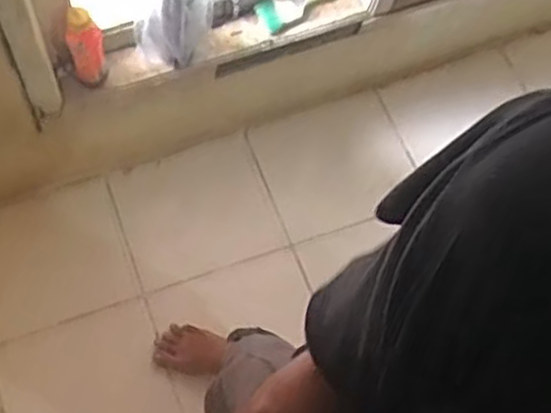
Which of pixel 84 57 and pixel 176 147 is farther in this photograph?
pixel 176 147

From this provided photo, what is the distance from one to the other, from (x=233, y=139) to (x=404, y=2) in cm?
40.8

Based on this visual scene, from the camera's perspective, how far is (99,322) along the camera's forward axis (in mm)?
1264

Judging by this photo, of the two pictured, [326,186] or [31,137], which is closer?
[31,137]

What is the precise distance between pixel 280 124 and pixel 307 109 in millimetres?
60

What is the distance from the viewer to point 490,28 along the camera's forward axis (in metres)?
1.515

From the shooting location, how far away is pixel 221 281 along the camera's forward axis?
1.337 meters

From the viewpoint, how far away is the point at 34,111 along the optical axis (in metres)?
1.141

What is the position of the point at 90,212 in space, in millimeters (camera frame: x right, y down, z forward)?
(-350, 12, 1364)

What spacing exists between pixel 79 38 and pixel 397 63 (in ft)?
2.174

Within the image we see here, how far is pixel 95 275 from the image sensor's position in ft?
4.618

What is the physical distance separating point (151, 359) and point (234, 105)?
19.00 inches

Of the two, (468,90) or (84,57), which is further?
(468,90)

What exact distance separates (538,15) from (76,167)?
3.174ft

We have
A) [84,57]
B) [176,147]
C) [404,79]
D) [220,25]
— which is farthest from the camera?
[404,79]

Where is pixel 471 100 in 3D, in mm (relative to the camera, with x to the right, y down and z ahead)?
(436, -239, 1717)

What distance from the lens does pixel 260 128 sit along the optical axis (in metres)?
1.473

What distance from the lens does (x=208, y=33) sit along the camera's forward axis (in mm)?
1209

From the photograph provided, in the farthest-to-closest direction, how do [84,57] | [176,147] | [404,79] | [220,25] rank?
[404,79]
[176,147]
[220,25]
[84,57]

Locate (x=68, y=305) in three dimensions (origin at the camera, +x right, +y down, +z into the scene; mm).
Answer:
(-409, 196, 1423)

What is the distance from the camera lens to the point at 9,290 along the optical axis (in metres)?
1.392

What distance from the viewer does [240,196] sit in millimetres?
1530

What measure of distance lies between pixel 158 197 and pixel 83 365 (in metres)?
0.372
